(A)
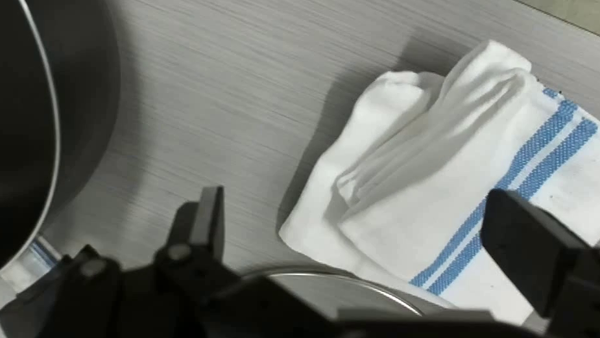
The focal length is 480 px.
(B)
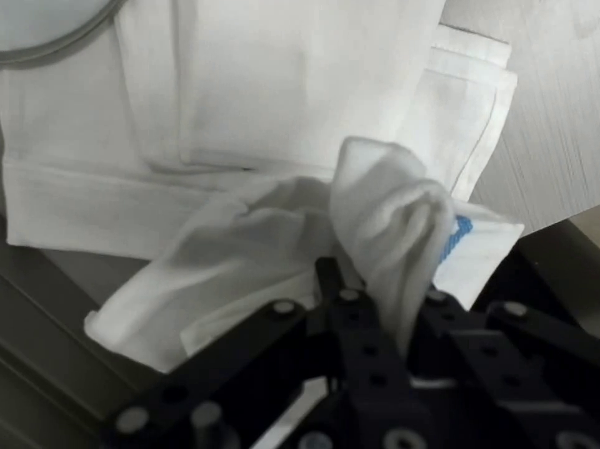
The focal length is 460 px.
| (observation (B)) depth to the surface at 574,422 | 3 inches |
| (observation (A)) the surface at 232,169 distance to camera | 13 inches |
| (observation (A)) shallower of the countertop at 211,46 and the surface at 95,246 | The countertop at 211,46 |
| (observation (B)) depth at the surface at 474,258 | 8 inches |
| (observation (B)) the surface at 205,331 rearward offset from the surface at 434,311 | 2 inches |
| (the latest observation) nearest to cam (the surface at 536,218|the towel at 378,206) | The towel at 378,206 |
